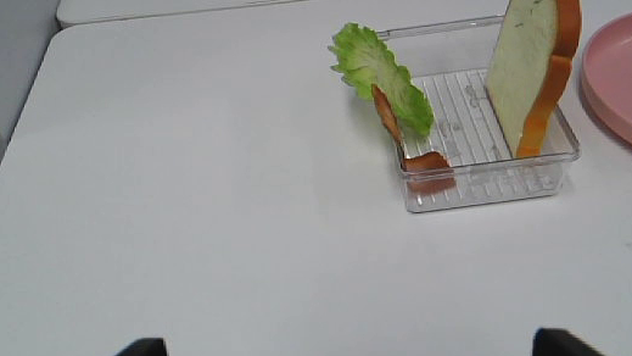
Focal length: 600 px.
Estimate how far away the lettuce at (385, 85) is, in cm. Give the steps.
Actual size ≈ 11.3 cm
Edges: (338, 33), (428, 132)
Size in the image = sqrt((428 - 338)^2 + (132 - 33)^2) = 134 px
Distance = focal length * actual size / size in the image = 600 * 11.3 / 134 = 50.6 cm
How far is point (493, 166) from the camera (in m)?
0.437
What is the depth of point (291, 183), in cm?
50.4
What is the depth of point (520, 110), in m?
0.482
